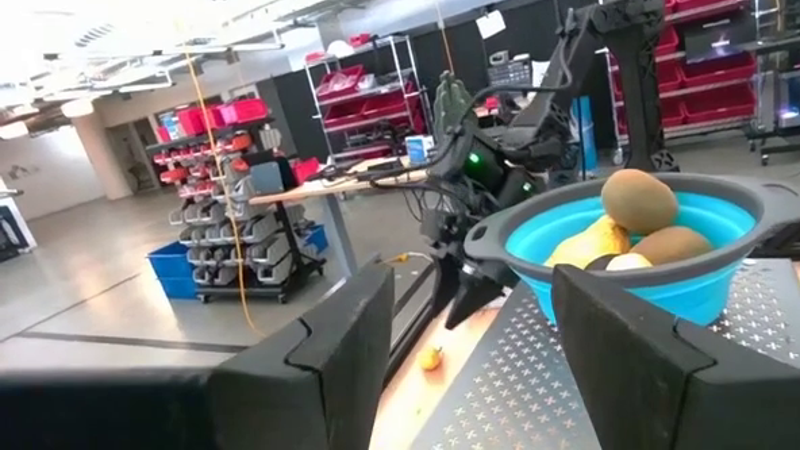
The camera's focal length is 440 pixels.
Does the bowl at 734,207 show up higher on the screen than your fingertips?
Yes.

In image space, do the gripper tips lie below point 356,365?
No.

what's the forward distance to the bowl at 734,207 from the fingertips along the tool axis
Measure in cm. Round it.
Roughly 21 cm.

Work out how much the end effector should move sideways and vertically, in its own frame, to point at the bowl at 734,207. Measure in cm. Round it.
22 cm right, 5 cm down.

